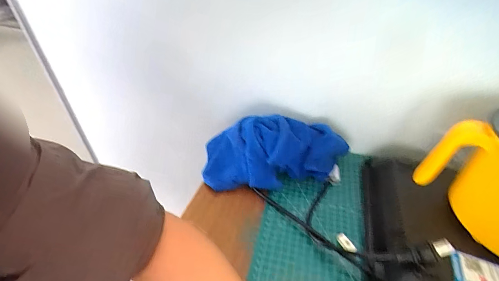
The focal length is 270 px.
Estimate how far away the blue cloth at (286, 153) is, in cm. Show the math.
Endpoints: (206, 153), (349, 148)
True size ≈ 23.4 cm
Apparent size = √((349 − 206)² + (153 − 148)²) = 143 px
Distance = focal length × true size / apparent size = 270 × 23.4 / 143 = 44.2 cm
